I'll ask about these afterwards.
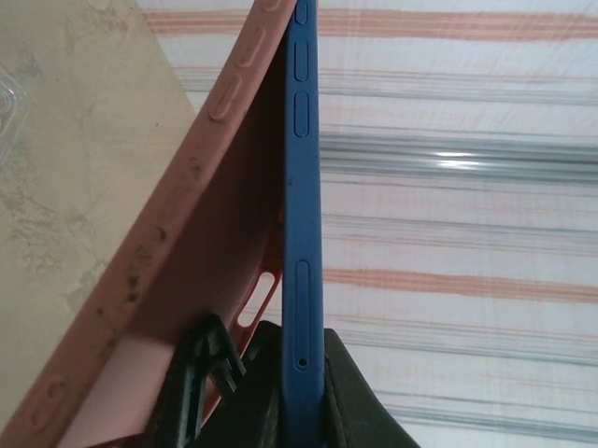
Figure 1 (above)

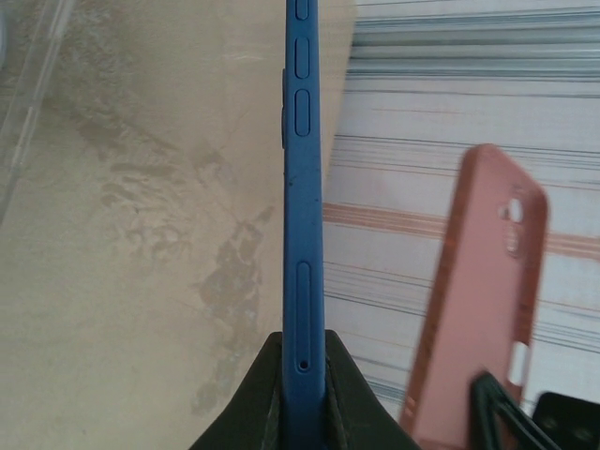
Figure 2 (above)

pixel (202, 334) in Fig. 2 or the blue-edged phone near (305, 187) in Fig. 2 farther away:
pixel (202, 334) in Fig. 2
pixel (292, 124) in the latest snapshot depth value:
7.9 centimeters
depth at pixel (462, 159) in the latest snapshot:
17.6 centimeters
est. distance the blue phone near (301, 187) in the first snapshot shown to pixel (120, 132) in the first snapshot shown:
45.5 centimeters
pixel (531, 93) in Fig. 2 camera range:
48.1 centimeters
